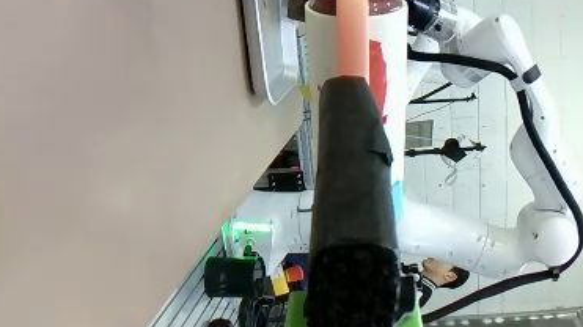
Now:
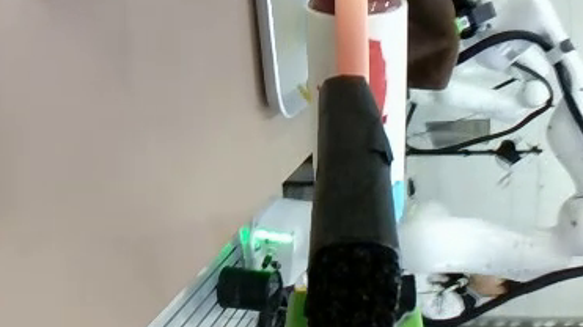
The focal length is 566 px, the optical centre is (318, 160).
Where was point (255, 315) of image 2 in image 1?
[237, 302]
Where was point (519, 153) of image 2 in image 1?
[463, 150]
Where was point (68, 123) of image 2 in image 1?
[110, 88]
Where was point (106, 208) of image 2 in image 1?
[139, 172]
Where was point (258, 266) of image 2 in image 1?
[239, 255]
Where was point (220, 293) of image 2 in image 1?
[207, 283]
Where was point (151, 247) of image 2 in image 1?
[173, 215]
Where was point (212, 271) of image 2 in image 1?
[199, 261]
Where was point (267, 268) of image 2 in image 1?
[249, 256]
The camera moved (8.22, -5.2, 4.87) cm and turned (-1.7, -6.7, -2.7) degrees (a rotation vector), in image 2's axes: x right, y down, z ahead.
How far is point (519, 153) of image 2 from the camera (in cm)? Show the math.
In image 1: (463, 150)
Lens distortion: too large to triangulate
Depth by eye ~ 244.7 cm
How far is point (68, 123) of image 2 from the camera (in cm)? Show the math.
In image 1: (110, 88)
Lens distortion: too large to triangulate
Depth by eye ~ 42.6 cm
